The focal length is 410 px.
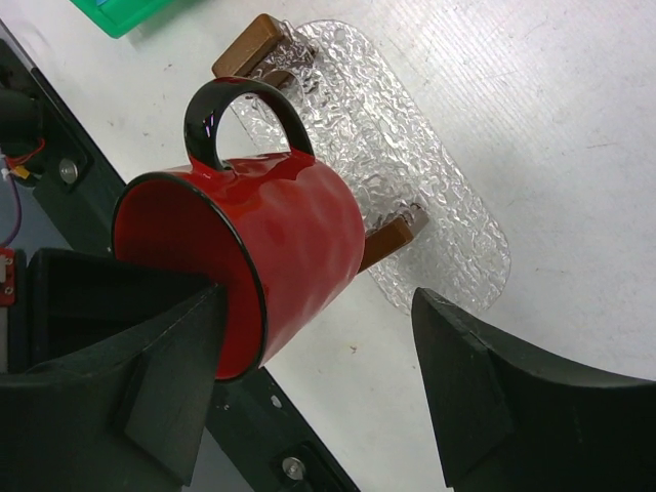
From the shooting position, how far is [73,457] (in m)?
0.061

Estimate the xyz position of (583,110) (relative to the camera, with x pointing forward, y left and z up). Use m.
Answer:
(0.287, -0.186, 0.097)

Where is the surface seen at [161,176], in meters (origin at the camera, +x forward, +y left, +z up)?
(0.146, 0.060, 0.025)

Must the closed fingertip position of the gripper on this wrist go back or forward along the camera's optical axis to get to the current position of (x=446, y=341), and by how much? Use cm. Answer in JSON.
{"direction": "back", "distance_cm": 4.2}

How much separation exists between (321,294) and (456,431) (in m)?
0.084

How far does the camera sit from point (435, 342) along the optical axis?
11.8 cm

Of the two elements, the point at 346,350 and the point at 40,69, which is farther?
the point at 40,69

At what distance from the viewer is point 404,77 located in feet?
1.074

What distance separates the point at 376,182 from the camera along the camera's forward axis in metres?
0.354

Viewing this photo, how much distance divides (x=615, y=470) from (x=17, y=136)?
1.932 feet

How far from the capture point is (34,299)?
13.3 centimetres

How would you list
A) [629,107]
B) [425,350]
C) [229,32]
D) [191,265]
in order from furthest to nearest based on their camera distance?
[229,32]
[629,107]
[191,265]
[425,350]

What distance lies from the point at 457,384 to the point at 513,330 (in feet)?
0.910

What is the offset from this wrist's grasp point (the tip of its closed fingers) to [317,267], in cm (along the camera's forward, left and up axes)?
(1.5, 0.1, 1.0)

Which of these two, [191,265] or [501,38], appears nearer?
[191,265]

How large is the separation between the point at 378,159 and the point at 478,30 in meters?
0.121

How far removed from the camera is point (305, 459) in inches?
17.56

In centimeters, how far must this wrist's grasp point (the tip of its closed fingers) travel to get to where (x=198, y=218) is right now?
8.3

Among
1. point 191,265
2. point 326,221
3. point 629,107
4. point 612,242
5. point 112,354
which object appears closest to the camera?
point 112,354

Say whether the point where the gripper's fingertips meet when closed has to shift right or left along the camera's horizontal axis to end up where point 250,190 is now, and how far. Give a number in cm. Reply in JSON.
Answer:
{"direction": "left", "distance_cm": 2.5}

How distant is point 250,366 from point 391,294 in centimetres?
24.0

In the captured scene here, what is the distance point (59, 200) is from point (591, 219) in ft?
1.914

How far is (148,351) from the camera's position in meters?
0.084

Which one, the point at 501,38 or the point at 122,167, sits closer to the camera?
the point at 501,38

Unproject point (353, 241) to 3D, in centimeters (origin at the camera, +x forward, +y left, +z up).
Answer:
(19.0, -1.3, 0.2)

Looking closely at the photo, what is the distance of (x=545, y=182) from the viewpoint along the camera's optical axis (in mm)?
307

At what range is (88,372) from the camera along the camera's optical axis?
0.069 m
